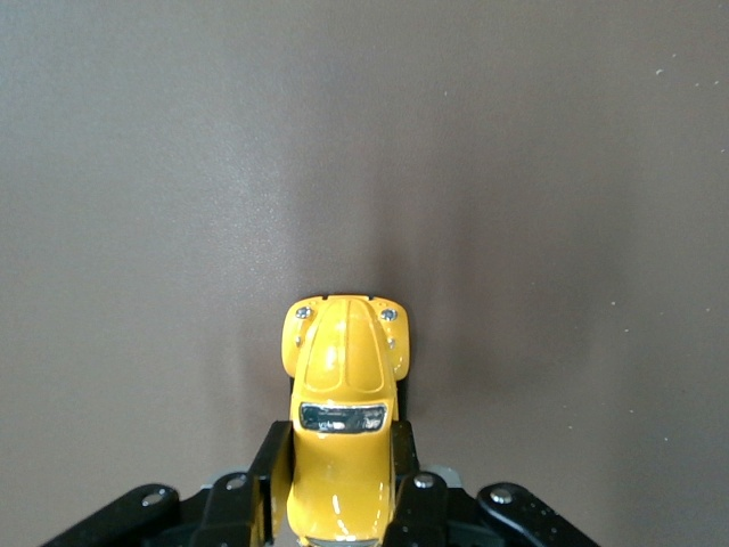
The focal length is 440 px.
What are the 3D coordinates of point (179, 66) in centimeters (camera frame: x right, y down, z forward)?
(-7.0, -7.9, 16.4)

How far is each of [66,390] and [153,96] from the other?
12.3cm

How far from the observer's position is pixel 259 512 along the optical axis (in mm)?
114

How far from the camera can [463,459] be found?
187 mm

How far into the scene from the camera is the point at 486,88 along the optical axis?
167 mm

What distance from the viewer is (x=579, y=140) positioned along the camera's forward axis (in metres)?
0.171

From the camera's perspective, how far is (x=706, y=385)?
7.30 inches

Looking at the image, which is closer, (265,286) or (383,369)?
(383,369)

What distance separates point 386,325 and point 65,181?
0.135 meters

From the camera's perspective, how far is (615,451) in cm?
18.9

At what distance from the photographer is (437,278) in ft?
0.578

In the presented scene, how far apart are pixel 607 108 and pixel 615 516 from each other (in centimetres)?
17.3

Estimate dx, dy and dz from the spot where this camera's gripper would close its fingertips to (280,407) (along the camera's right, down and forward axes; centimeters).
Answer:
(-2.6, -0.9, 1.8)

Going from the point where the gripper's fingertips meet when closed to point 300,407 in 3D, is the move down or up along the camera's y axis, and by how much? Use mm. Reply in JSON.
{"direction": "up", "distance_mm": 21}

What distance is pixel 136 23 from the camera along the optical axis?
0.161 meters

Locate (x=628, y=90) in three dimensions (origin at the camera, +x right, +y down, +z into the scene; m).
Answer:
(0.100, -0.072, 0.169)

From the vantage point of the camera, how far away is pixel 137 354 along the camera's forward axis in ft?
0.583

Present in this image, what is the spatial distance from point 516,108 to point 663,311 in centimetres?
10.3

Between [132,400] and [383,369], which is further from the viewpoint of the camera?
[132,400]

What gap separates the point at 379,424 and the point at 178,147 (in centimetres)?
12.6

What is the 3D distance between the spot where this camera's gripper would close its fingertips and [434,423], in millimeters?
43

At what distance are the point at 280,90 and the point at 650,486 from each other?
0.742 feet

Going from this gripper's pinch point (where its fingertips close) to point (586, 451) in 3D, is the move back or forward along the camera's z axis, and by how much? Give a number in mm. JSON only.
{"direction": "forward", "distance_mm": 24}

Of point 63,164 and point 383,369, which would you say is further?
point 63,164

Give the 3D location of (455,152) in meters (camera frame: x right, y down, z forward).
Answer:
(0.034, -0.049, 0.170)
